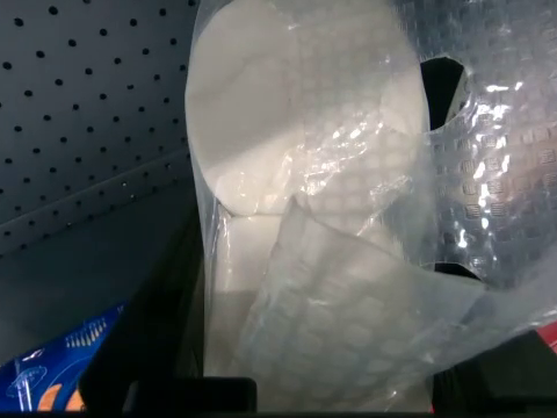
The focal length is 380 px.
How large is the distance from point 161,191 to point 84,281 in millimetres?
124

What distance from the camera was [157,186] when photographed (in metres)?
0.420

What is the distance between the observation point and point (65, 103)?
1.045ft

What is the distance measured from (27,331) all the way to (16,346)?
1.4 centimetres

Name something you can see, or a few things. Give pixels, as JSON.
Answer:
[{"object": "clear wrap", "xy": [311, 232]}]

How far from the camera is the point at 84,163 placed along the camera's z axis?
0.361 metres

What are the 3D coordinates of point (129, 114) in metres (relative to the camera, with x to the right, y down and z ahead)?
(-0.138, -0.087, 0.350)

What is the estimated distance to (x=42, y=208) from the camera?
0.370m

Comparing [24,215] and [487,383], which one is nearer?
[487,383]

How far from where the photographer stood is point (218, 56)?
0.122 m

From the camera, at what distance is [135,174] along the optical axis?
39.7 centimetres

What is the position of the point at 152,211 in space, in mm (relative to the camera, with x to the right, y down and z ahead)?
(-138, 3, 415)

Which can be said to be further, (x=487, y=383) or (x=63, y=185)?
(x=63, y=185)

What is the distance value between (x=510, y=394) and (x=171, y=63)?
346 millimetres

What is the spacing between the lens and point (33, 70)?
0.292 meters

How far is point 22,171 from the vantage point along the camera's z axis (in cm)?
33.7

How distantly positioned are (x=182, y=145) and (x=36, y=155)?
0.133 m
